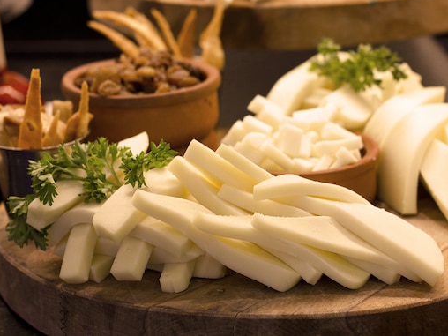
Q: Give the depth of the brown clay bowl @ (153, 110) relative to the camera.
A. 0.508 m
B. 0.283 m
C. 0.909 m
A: C
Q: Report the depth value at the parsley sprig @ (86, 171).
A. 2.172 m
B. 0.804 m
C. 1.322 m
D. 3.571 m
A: B
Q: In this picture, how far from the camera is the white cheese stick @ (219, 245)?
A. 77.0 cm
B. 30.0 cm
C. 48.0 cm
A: A
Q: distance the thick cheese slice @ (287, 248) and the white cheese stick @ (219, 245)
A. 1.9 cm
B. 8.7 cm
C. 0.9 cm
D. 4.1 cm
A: D
